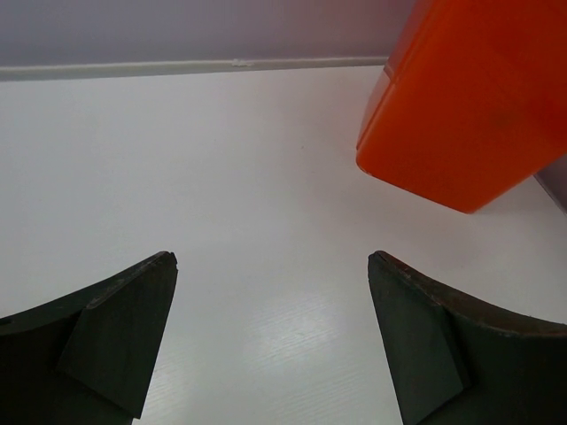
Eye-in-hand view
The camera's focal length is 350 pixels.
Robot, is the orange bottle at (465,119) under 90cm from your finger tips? Yes
